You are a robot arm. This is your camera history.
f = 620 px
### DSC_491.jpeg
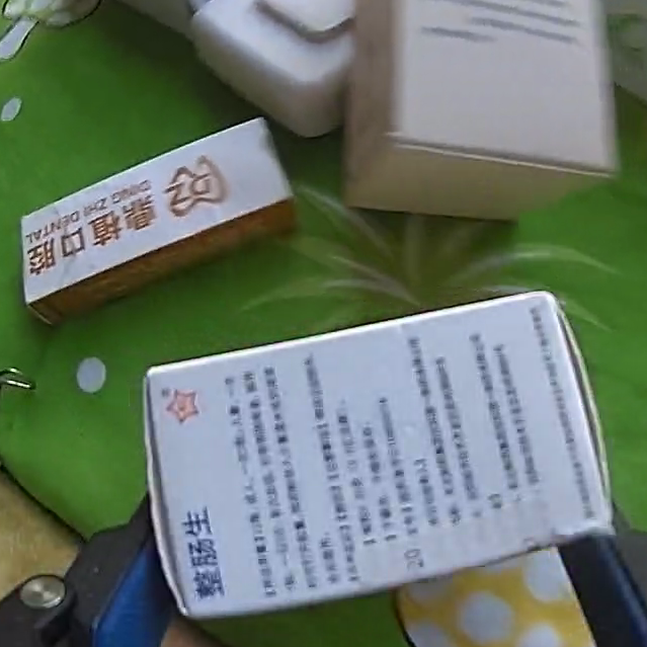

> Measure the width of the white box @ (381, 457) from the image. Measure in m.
0.039 metres
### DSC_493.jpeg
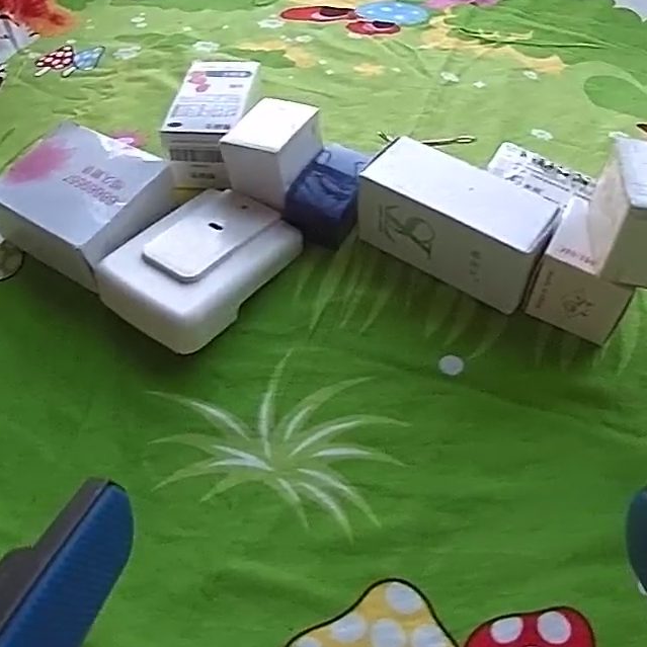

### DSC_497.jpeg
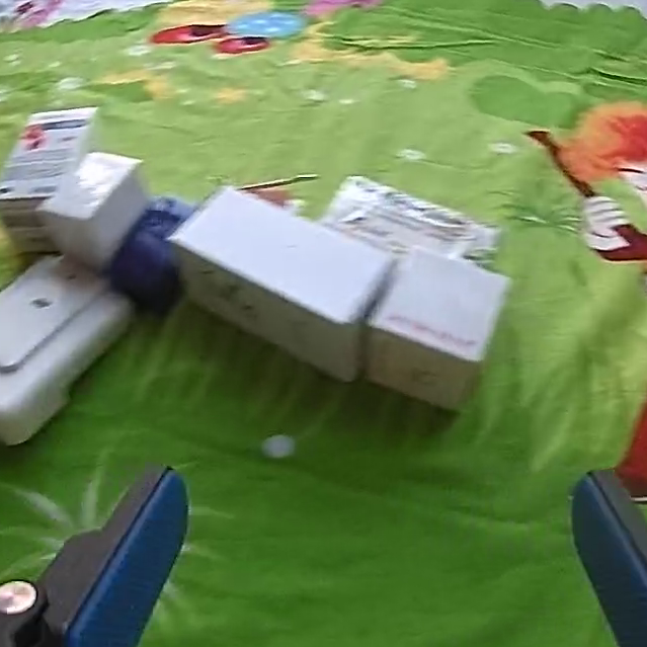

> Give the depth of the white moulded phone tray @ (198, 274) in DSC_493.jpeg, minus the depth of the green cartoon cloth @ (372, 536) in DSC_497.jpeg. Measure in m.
0.042 metres
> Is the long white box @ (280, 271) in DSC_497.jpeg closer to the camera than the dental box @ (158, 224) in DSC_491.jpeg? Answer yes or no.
No
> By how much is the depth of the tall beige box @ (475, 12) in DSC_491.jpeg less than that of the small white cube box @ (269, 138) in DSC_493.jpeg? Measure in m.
0.154 metres
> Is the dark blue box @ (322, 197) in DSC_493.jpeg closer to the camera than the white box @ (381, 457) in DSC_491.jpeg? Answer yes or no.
No
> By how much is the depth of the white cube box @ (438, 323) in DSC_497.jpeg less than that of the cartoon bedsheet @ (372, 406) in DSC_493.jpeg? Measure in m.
0.033 metres
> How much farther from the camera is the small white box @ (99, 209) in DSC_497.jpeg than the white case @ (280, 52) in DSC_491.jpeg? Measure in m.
0.069 metres
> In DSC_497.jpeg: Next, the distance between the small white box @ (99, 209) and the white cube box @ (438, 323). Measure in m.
0.146 metres
